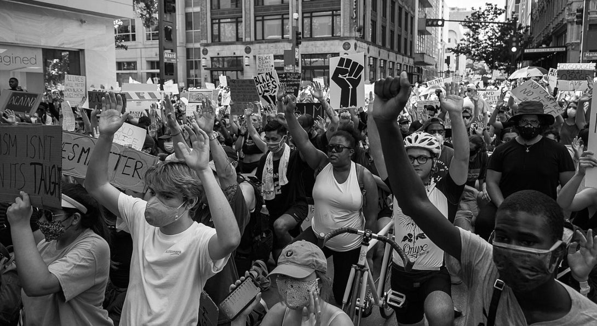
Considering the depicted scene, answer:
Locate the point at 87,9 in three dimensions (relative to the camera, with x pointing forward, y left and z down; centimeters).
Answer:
(2019, 808, -591)

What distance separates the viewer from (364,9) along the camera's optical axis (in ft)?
159

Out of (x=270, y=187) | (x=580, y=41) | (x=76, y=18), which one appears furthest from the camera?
(x=580, y=41)

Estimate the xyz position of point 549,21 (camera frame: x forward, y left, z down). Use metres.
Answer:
(53.28, -25.43, -14.31)

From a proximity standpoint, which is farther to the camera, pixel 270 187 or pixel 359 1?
pixel 359 1

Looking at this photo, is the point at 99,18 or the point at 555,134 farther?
the point at 99,18

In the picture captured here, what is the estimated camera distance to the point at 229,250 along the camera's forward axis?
105 inches

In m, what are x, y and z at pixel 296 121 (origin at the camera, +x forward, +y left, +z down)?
(5.38, 0.03, -0.43)

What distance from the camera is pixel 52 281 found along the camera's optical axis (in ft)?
8.87

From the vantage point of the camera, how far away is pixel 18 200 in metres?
2.80

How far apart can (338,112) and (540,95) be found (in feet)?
9.91

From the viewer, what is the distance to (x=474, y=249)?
6.72 ft

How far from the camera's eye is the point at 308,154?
5.35m

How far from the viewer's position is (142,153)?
4418 mm

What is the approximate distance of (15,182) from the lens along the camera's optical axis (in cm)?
297

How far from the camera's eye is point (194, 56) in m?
53.5

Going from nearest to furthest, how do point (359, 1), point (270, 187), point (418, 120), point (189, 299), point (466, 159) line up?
point (189, 299) < point (466, 159) < point (270, 187) < point (418, 120) < point (359, 1)

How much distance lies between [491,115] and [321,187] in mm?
5458

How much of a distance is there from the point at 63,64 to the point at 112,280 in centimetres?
1856

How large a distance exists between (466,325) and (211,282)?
6.19ft

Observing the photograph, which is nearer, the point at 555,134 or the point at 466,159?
the point at 466,159

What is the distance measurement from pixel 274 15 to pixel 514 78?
3012cm

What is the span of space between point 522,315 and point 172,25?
19.2m
